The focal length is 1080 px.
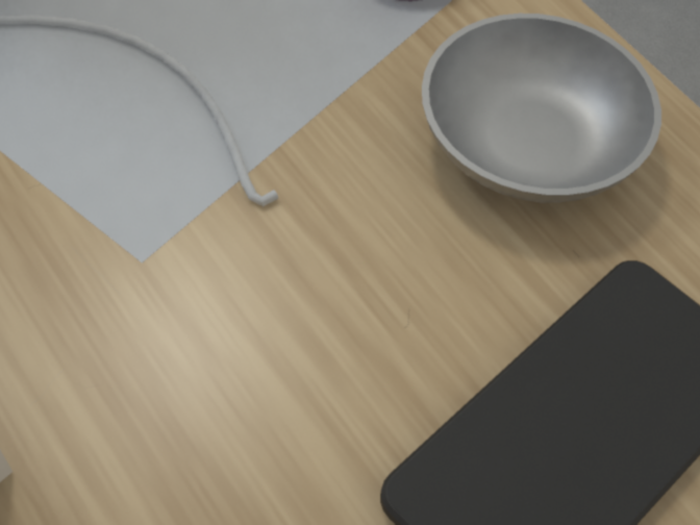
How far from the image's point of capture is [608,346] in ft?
1.329

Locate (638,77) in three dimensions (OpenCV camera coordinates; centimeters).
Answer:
(12.3, -7.9, 45.9)

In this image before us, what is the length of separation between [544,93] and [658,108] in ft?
0.181

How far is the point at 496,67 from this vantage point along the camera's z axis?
48.0 centimetres

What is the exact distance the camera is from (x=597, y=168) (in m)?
0.455

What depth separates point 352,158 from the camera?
461 millimetres

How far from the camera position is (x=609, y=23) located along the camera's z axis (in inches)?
67.43

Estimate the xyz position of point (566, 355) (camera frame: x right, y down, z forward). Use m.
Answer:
(0.081, 0.035, 0.402)

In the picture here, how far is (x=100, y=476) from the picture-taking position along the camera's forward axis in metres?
0.378

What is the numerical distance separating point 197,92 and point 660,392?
0.764ft

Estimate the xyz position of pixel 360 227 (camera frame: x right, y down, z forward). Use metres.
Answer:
(0.004, -0.014, 0.441)

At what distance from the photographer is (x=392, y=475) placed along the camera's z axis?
374 mm

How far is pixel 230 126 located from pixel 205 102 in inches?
0.62

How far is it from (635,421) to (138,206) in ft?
0.699

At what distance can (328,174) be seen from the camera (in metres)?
0.456

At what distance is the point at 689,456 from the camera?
0.381m

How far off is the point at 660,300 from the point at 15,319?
0.248 m
